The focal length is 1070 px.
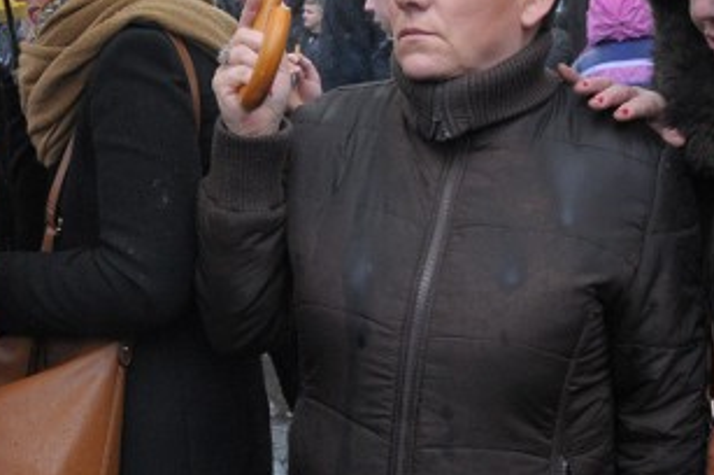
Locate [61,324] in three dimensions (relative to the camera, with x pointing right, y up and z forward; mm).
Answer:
(-529, -156, 1873)

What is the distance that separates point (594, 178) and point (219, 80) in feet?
2.02

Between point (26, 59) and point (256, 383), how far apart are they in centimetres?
80

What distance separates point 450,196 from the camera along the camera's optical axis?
1740 millimetres

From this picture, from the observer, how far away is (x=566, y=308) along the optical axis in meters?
1.67

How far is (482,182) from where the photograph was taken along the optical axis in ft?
5.70

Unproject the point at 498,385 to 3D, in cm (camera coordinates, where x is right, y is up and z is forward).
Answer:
(22, -23, 167)

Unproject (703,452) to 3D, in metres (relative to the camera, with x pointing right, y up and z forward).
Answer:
(0.56, -0.35, 1.80)

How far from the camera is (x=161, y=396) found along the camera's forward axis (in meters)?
1.96

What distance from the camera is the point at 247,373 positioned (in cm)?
214

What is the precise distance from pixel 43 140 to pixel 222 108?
534mm

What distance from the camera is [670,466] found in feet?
5.82

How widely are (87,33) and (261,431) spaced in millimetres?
858

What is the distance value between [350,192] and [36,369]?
2.30ft

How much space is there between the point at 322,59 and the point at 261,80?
6.05 meters

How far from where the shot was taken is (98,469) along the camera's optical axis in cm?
183

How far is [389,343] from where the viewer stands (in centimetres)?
171

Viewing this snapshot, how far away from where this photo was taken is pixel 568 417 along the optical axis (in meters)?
1.72
